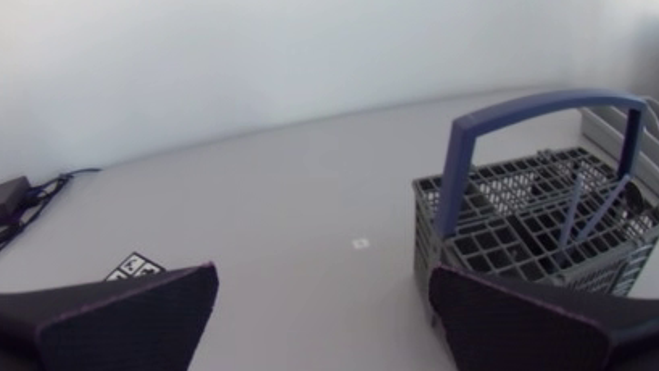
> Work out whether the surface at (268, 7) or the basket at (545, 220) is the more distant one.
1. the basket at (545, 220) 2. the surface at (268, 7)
2
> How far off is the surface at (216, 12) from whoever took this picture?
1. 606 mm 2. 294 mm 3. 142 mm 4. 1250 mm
1
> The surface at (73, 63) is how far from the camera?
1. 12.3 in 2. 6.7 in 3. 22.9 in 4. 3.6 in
3
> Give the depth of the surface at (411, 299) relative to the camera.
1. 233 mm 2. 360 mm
2
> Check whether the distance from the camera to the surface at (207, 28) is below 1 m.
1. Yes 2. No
1
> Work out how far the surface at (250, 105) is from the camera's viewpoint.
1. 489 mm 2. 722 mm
2
